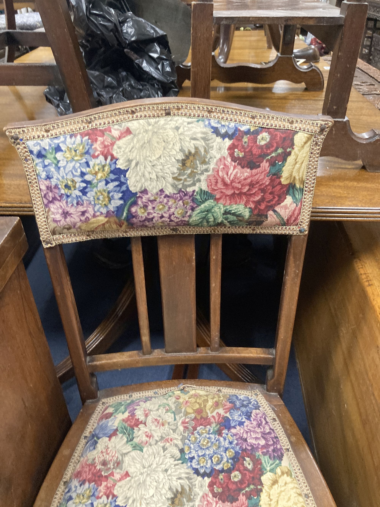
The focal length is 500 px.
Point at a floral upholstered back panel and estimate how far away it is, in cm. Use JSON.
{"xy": [171, 170], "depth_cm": 69.4}
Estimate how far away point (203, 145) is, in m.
0.68
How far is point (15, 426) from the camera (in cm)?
75.1
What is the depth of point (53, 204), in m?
0.71
